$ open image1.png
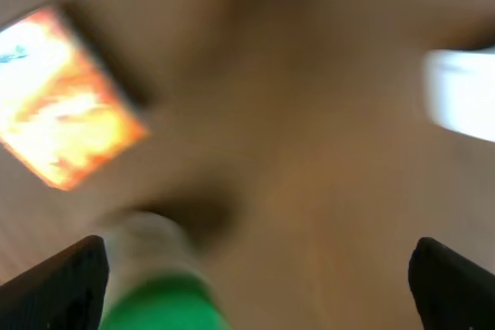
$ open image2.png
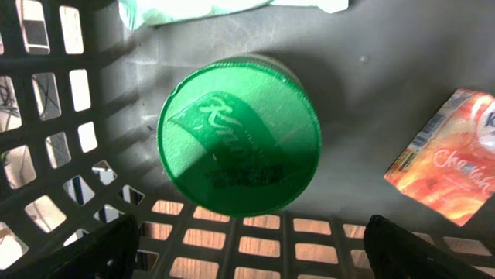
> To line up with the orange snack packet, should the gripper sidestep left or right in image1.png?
left
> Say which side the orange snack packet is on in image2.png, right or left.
right
